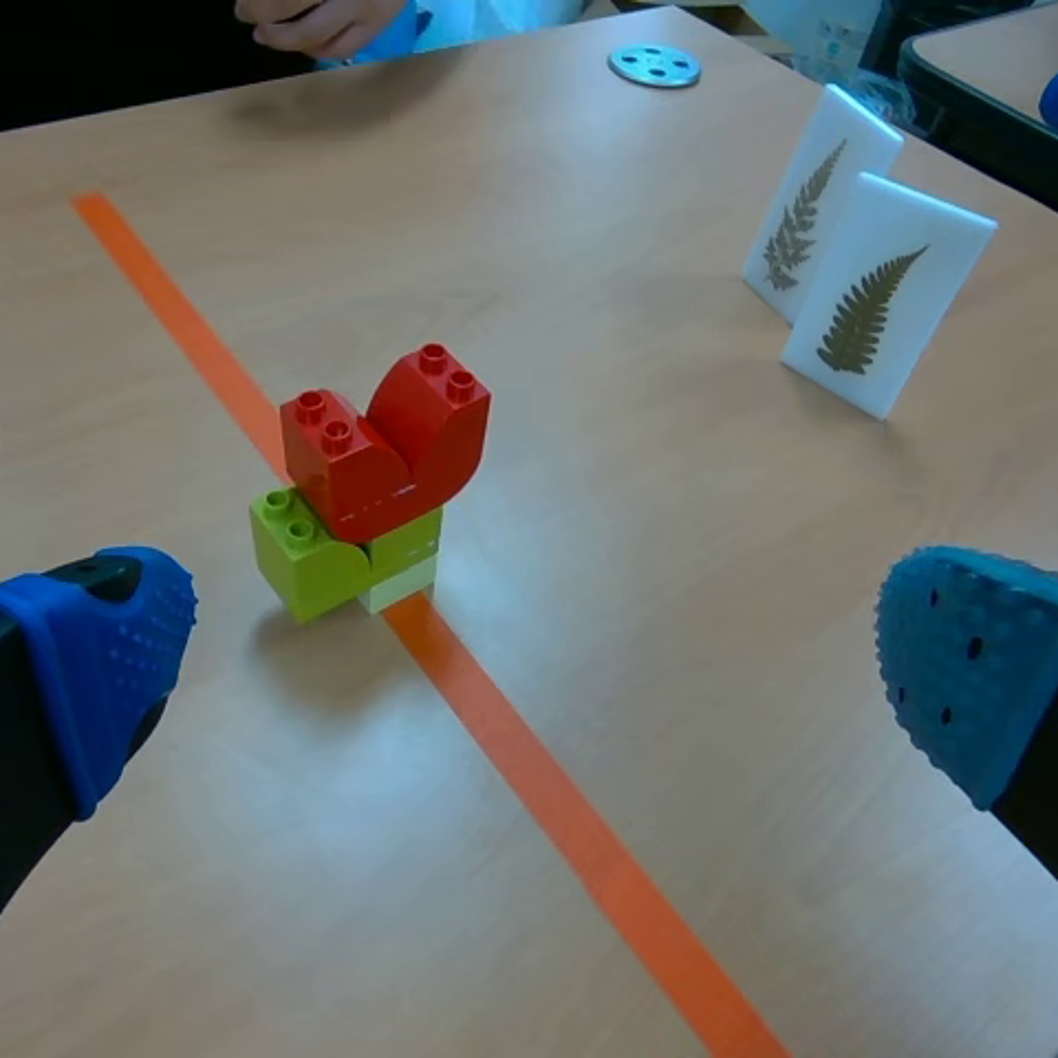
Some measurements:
Of the fern card at [904, 247] and the round metal disc, the camera is closer to the fern card.
The fern card at [904, 247] measures 6 cm across.
In the real world, the longest dimension of the fern card at [904, 247] is about 10 cm.
In the real scene, the fern card at [904, 247] and the round metal disc at [649, 65] are separated by 35 cm, point to point.
